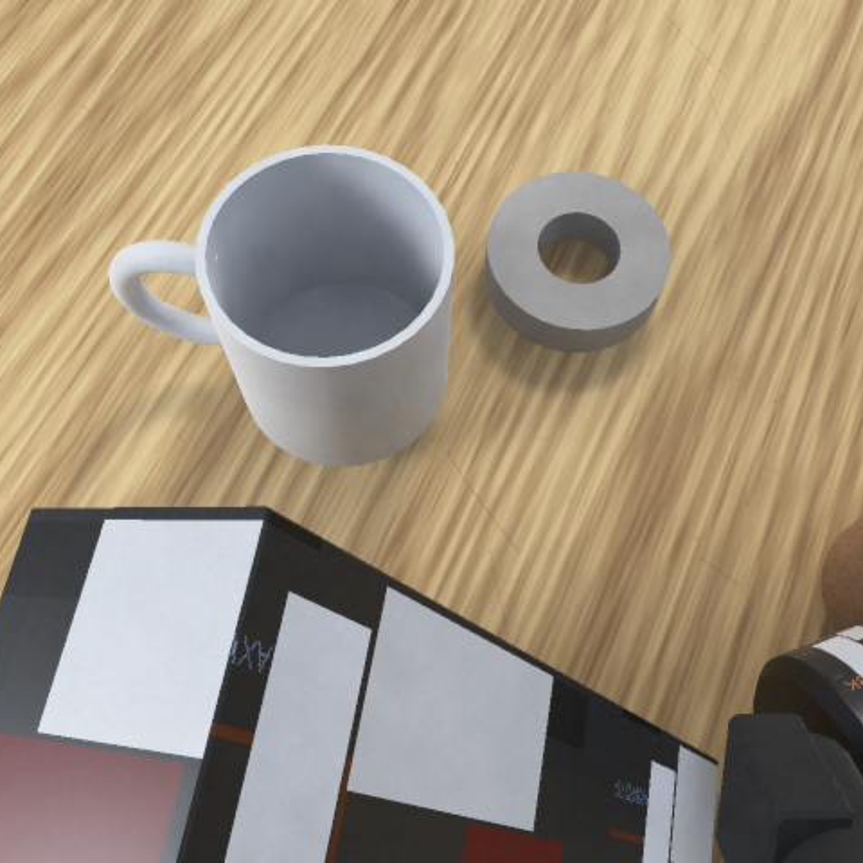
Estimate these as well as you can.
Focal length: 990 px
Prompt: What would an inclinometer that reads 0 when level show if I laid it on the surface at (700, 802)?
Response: 60°

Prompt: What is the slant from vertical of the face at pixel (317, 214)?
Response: 0°

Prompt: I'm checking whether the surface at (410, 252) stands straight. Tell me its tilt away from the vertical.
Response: 0°

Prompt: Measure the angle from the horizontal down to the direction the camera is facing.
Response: 68°

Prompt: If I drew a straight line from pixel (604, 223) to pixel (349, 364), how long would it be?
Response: 15 cm

